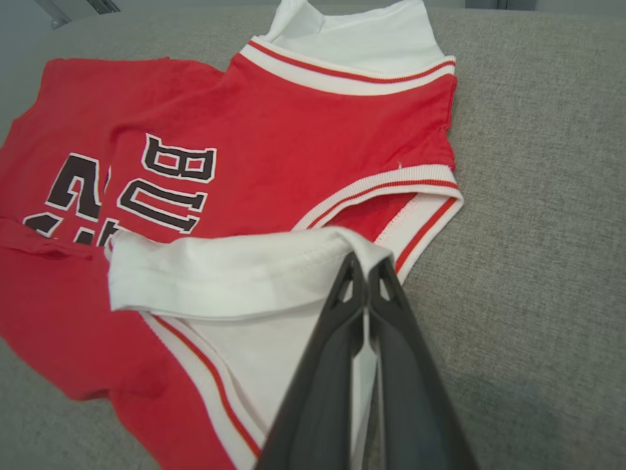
Looking at the spot at x=454, y=29 and the spot at x=60, y=18, the one further back is the spot at x=60, y=18.
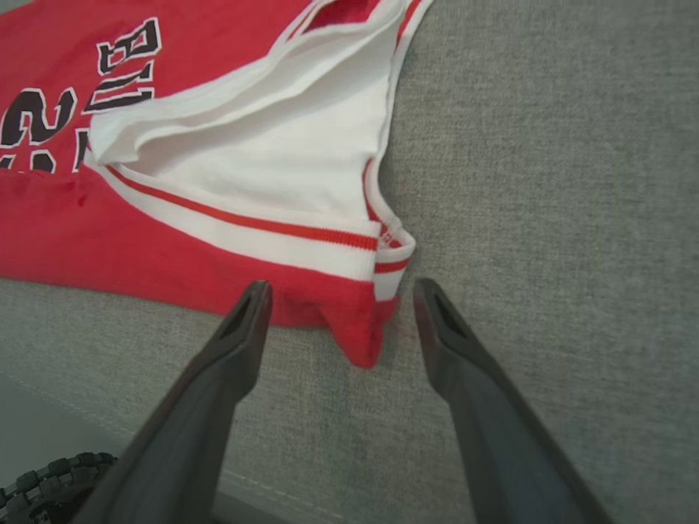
Looking at the spot at x=280, y=90 and the spot at x=60, y=111, the one further back is the spot at x=60, y=111.
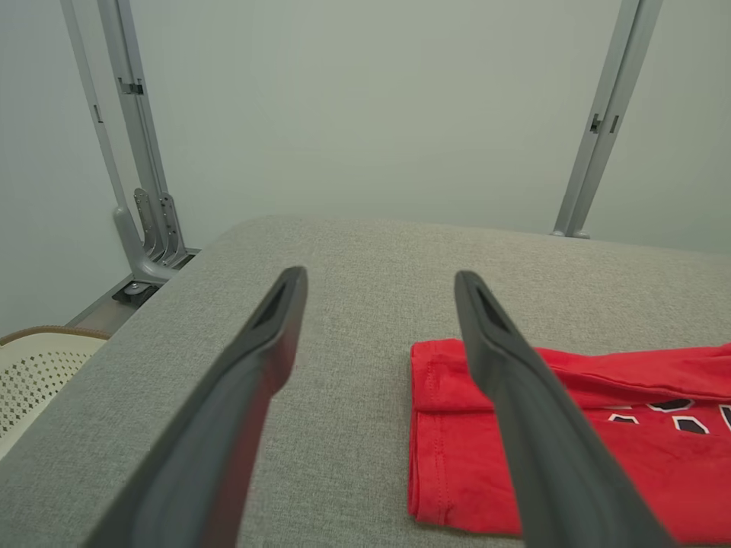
Looking at the spot at x=39, y=504 and the spot at x=65, y=434, the one further back is the spot at x=65, y=434.
